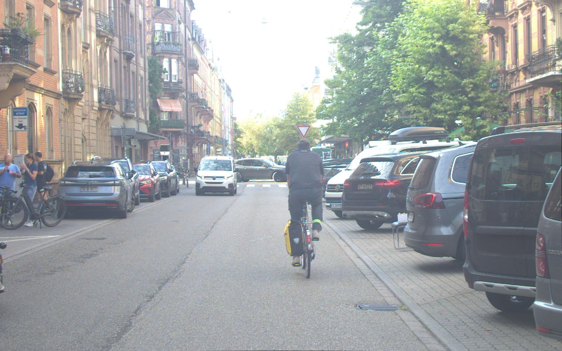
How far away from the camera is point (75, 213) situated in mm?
23173

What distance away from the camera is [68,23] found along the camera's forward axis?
40189mm

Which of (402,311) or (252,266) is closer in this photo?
(402,311)

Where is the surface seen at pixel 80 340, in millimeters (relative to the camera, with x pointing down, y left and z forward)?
(1440, 1703, 8614)

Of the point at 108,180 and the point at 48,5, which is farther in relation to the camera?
the point at 48,5

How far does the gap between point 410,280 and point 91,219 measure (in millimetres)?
14438

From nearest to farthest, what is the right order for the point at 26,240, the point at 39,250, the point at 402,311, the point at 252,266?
the point at 402,311
the point at 252,266
the point at 39,250
the point at 26,240

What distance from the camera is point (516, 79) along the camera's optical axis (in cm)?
4846

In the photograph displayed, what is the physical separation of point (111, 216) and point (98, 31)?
22.8 metres

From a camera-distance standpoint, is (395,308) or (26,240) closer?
(395,308)

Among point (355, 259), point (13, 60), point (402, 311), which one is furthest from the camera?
point (13, 60)

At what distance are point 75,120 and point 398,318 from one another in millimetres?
33333

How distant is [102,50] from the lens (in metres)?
47.0

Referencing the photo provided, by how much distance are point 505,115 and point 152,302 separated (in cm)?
4366

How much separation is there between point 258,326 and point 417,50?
120 ft

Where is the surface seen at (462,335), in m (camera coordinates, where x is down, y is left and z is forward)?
(1.43, -1.62, 8.82)

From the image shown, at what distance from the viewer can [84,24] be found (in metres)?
43.3

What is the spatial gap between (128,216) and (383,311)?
56.0 feet

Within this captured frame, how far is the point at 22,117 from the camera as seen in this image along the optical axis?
102ft

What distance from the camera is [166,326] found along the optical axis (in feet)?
30.9

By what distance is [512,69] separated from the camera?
4812 centimetres

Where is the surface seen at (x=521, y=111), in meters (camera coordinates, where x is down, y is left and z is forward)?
(-2.64, -10.59, 43.78)

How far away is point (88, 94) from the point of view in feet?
136
